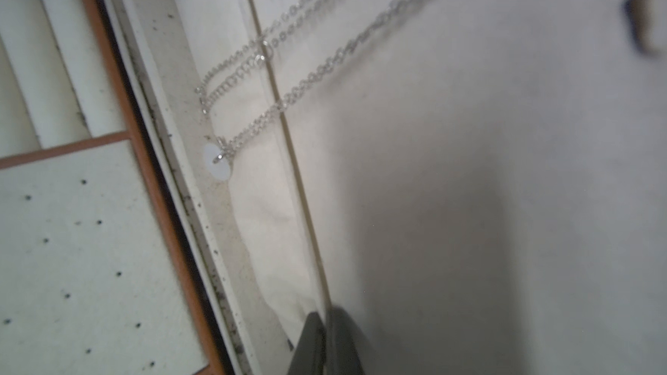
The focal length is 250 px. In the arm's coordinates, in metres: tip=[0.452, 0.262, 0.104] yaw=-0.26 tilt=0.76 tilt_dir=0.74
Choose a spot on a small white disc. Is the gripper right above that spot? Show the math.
Small white disc: pixel (219, 169)
Spot straight below the gripper: (324, 316)
Offset right in the picture ~ -0.038 m
Offset up in the picture ~ 0.053 m
Picture right, in the arm's axes = (cos(yaw), sin(yaw)) = (cos(-0.26), sin(-0.26)) = (0.966, -0.257)
Picture up, in the arm's axes = (-sin(yaw), cos(yaw)) = (0.257, 0.966)
Move = offset right * picture right + offset up * picture up = -0.038 * (0.966, -0.257) + 0.053 * (0.257, 0.966) = (-0.023, 0.061) m
New position = tip + move = (0.452, 0.262) + (-0.023, 0.061) = (0.429, 0.323) m
Distance to move = sqrt((-0.023)**2 + 0.061**2) = 0.065 m
Lined up (within 0.02 m)? 0.065 >= 0.02, so no
